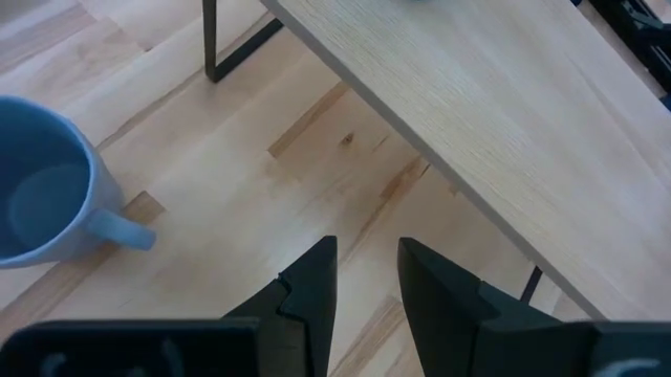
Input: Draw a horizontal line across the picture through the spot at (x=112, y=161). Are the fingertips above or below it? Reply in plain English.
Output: The fingertips appear below the spot at (x=112, y=161) in the picture.
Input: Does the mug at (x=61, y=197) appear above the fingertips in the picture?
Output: Yes.
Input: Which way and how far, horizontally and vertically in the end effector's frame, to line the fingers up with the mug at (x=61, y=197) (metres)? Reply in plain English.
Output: Shift 0.222 m to the left and 0.036 m down.
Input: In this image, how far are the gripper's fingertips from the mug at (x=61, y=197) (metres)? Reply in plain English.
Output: It measures 0.266 m.
